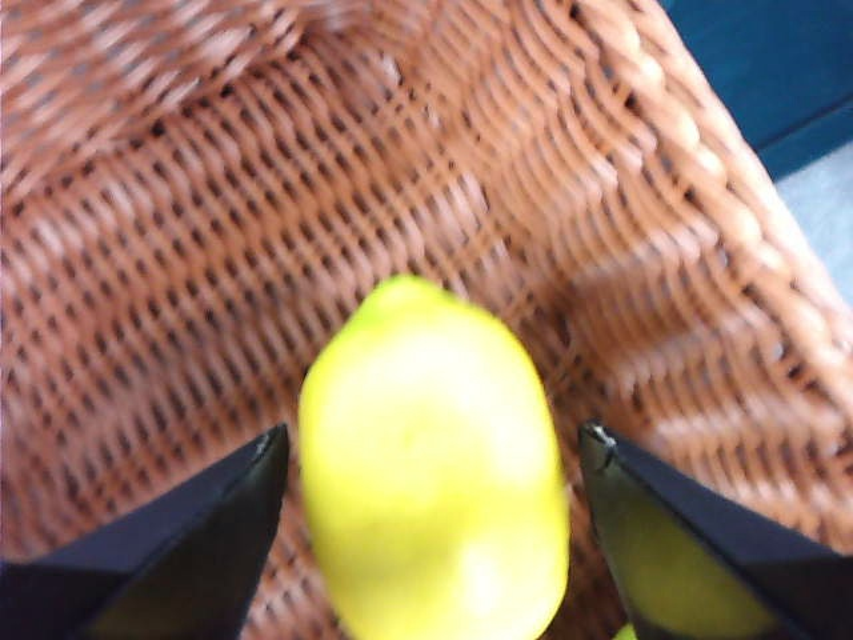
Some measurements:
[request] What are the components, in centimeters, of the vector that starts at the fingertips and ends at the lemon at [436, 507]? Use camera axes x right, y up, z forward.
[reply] (0.0, -0.5, -3.0)
